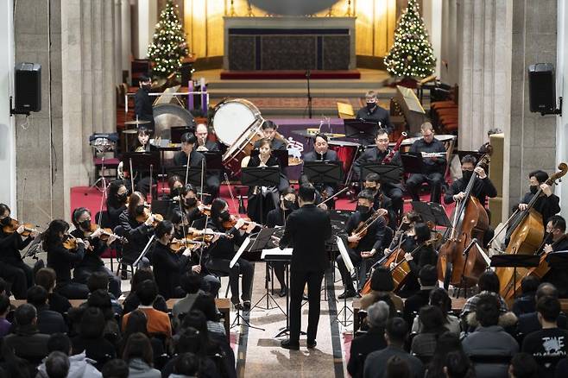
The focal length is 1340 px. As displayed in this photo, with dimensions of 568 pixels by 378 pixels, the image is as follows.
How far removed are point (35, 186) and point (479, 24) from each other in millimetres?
9487

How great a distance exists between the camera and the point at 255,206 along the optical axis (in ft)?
56.4

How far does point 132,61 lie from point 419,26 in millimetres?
6637

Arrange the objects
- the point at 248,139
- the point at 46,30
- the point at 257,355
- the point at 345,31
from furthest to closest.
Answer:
1. the point at 345,31
2. the point at 248,139
3. the point at 46,30
4. the point at 257,355

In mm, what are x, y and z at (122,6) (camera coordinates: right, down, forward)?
(-3417, -3854, 28344)

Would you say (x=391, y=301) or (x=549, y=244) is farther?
(x=549, y=244)

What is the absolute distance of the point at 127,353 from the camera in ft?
31.1

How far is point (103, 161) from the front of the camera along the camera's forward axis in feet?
68.5

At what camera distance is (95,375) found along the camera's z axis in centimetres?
959

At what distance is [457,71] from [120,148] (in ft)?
26.0

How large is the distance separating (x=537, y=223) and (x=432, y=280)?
2.36 m

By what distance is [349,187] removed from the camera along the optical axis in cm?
2002

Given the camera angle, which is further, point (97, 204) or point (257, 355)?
point (97, 204)

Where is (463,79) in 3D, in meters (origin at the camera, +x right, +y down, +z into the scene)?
(3.07, -1.86, 22.91)

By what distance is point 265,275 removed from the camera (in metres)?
16.5

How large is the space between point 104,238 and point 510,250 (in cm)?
414

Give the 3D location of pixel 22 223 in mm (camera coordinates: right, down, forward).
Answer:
(-3082, 411, 15797)

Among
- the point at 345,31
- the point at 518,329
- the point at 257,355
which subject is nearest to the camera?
the point at 518,329

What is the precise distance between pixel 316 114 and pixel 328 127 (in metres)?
5.71

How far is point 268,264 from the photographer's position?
15375 mm

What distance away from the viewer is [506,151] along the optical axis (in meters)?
16.7

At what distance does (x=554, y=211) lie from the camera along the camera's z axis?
14602 mm

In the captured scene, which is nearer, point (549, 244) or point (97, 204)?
point (549, 244)
